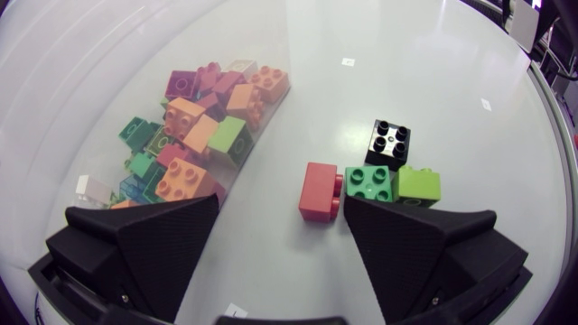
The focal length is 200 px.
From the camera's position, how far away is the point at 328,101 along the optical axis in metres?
0.198

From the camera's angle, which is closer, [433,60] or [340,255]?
[340,255]

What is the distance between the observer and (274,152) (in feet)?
0.586

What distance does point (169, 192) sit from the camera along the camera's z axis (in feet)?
0.312

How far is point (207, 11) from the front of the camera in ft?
0.251

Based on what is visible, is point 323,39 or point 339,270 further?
point 323,39

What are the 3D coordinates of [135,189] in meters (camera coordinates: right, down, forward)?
(-0.064, 0.019, 0.073)

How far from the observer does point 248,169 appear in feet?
0.570

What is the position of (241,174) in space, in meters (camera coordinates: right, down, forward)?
(-0.033, 0.023, 0.172)

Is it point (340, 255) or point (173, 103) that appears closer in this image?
point (173, 103)

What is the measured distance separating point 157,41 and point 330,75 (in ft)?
0.637

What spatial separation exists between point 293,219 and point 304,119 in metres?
0.094

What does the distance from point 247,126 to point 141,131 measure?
0.095 meters

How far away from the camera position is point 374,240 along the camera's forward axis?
0.070 metres

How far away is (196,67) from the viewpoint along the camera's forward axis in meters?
0.087

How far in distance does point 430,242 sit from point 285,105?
0.184 metres

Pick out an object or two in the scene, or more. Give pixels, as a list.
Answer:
- clear container (107, 107)

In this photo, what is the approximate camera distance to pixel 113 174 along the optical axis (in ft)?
0.198
